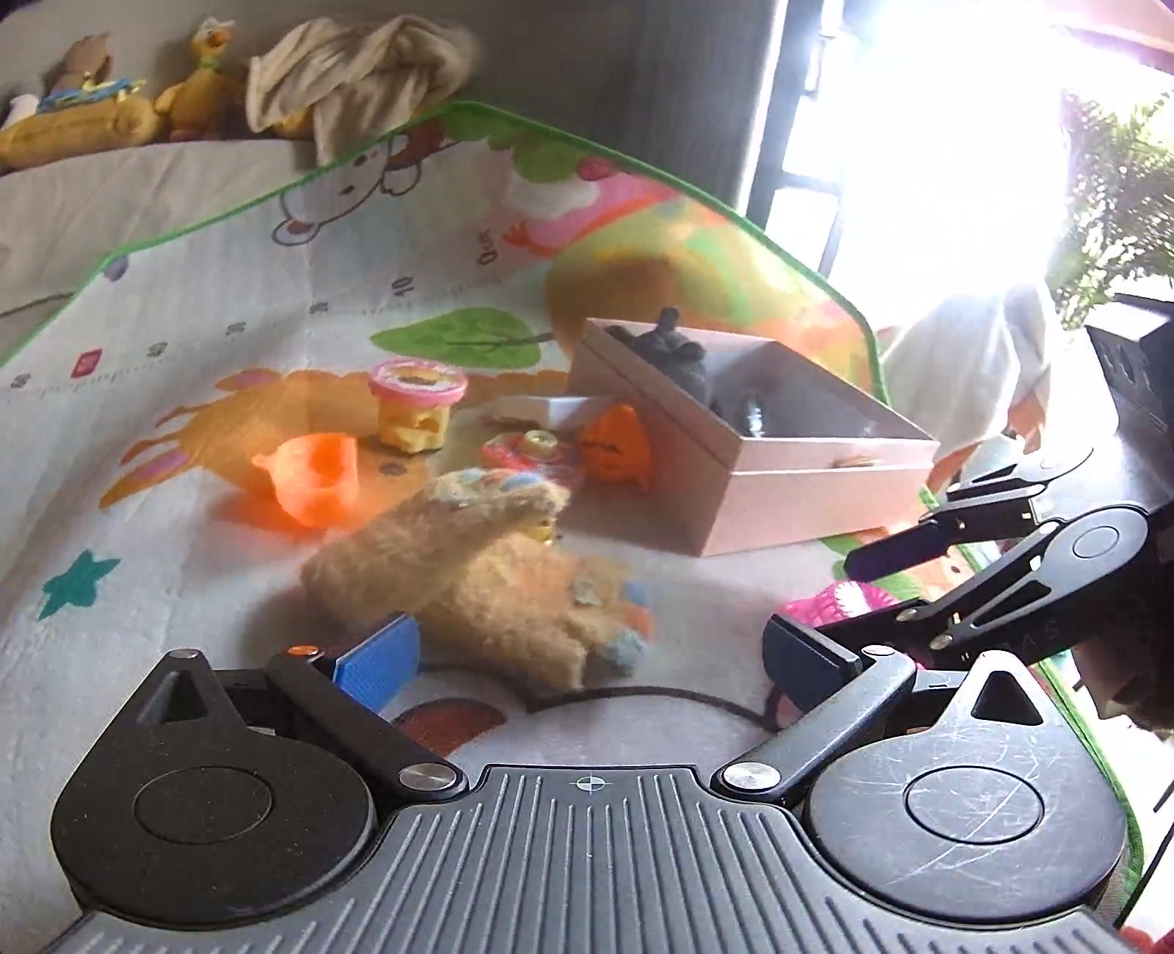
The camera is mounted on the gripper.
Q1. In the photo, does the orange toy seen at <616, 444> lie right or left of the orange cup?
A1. right

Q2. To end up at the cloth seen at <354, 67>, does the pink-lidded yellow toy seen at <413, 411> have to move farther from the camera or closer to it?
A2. farther

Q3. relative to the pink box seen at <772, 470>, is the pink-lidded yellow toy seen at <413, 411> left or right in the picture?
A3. left

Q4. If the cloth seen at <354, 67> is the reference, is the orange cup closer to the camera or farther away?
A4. closer

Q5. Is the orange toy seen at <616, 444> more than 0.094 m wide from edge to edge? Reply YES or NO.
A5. NO

